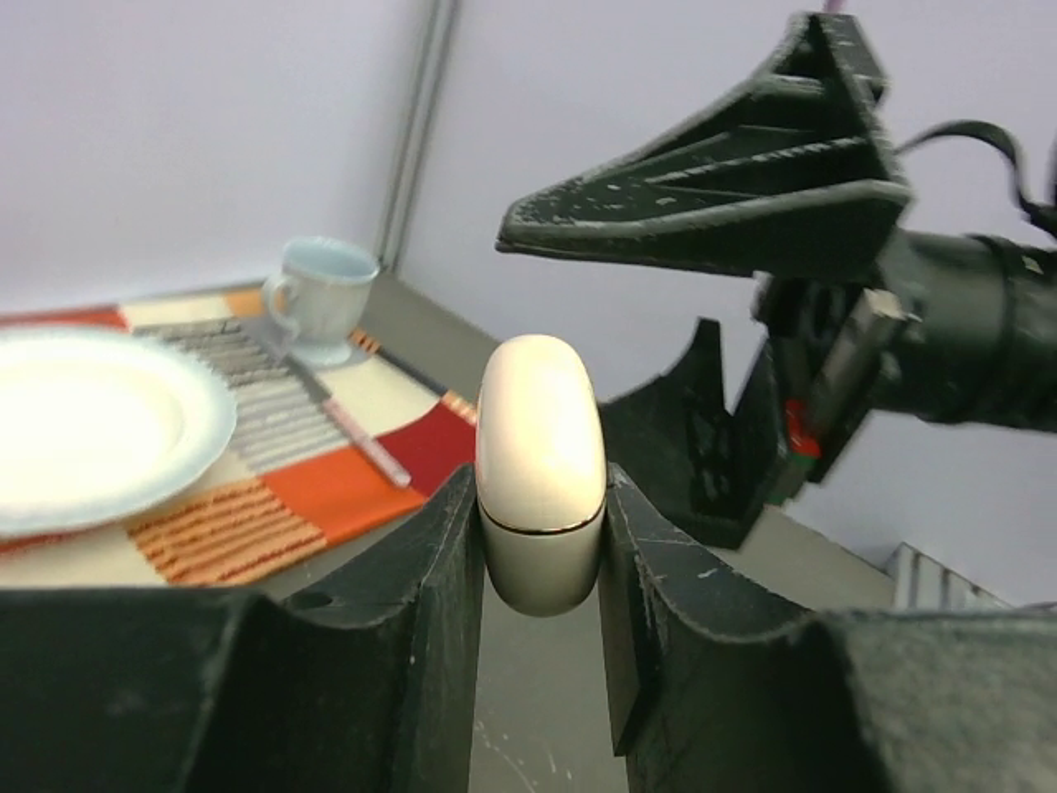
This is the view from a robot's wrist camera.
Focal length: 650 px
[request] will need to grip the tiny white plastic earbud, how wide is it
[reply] 2.2 cm
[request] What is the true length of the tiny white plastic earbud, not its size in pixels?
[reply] 5.2 cm
